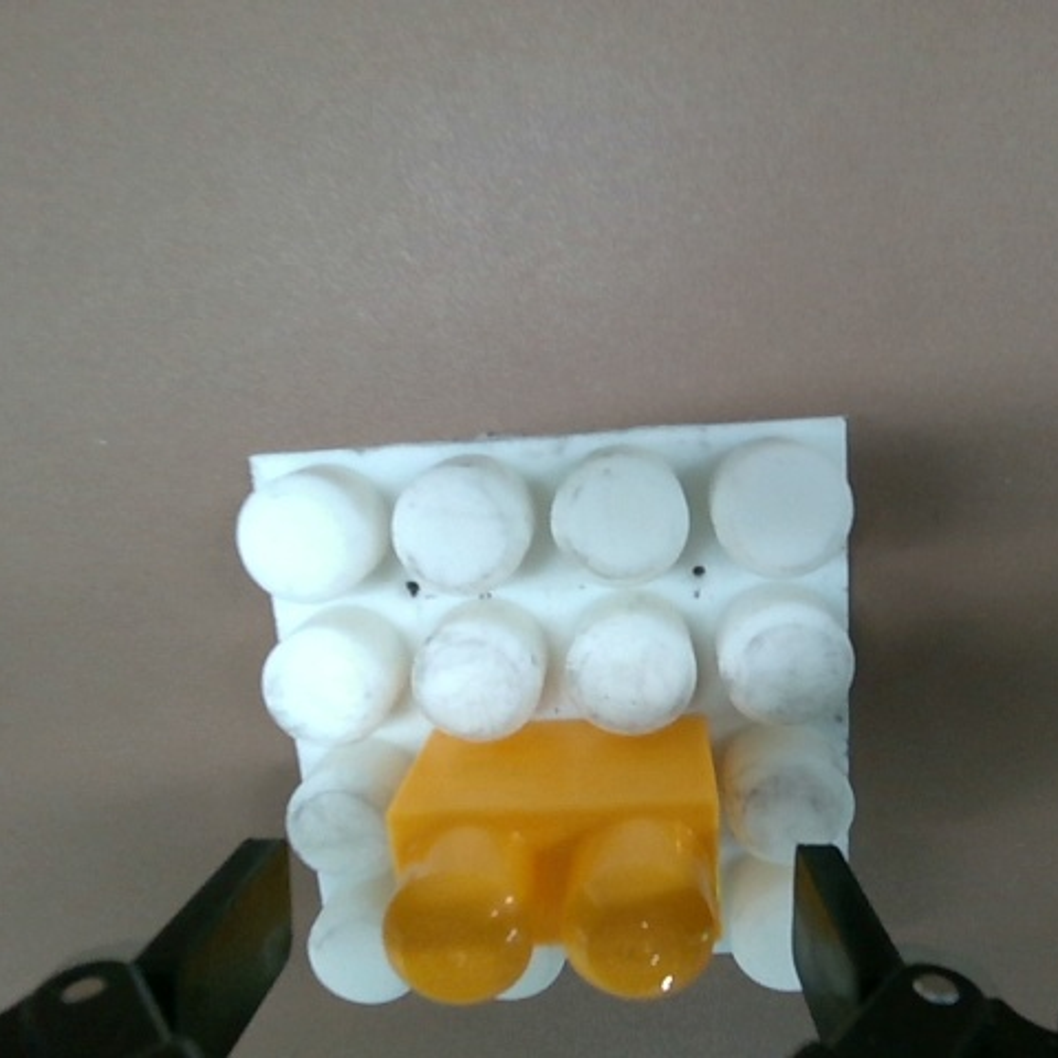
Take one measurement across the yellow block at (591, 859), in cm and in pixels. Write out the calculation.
True size ≈ 5.9 cm
Edge pixels: (395, 864), (715, 856)
Size in pixels = √((715 - 395)² + (864 - 856)²) = 320 px
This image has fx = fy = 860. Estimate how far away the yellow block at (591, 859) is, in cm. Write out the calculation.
Depth = focal length × true size / size in pixels = 860 × 5.9 / 320 = 15.9 cm
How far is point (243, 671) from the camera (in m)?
0.199
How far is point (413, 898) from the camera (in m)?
0.144
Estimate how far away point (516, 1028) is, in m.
0.218
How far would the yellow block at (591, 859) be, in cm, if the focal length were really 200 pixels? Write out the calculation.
Depth = focal length × true size / size in pixels = 200 × 5.9 / 320 = 3.7 cm
